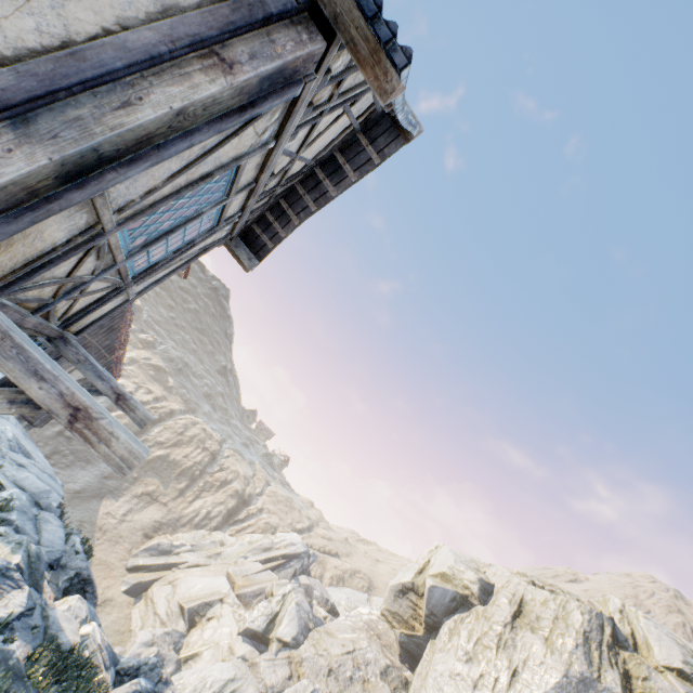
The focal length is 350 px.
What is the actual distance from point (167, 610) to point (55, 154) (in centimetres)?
3513

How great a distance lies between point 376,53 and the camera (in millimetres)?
2408

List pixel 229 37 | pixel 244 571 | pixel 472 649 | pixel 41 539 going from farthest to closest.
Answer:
pixel 244 571 → pixel 472 649 → pixel 41 539 → pixel 229 37

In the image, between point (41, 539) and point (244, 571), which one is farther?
point (244, 571)

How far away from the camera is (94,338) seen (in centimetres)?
1494

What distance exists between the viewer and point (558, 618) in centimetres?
2234

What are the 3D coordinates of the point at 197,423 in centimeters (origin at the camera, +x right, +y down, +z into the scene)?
(-2400, 1248, 5584)

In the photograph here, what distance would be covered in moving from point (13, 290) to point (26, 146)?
1.31 meters

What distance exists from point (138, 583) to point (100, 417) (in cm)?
3566

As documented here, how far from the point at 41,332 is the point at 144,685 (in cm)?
784

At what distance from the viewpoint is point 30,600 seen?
6.06 m

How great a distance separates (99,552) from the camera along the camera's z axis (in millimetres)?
28453

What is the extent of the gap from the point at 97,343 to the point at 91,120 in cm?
1613

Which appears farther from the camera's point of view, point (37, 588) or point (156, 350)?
point (156, 350)

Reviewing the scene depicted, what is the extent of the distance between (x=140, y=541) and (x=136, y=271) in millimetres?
38029

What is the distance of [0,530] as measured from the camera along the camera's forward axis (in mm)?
7430

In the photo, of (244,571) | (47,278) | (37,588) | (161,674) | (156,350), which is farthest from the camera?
(156,350)

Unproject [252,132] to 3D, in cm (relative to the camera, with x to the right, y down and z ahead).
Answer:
(-84, -192, 312)

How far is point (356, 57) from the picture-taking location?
2516mm

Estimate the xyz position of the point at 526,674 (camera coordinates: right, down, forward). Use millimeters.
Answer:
(10414, 18921, 20016)

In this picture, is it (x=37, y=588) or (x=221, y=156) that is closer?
(x=221, y=156)

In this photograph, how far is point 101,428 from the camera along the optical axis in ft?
7.39

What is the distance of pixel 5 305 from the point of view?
2654mm
